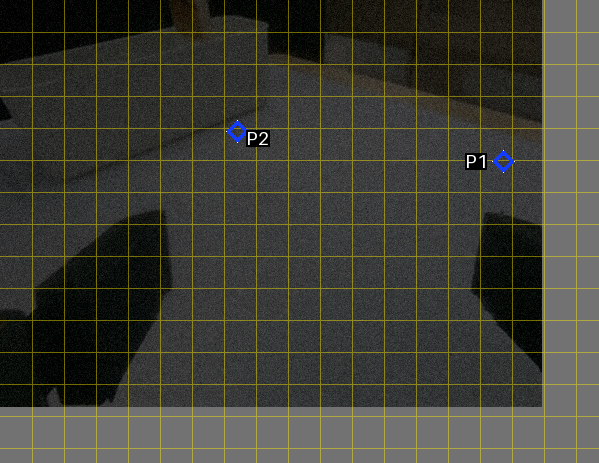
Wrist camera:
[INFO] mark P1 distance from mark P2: 27.5 cm
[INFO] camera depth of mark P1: 33.5 cm
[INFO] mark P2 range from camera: 42.4 cm
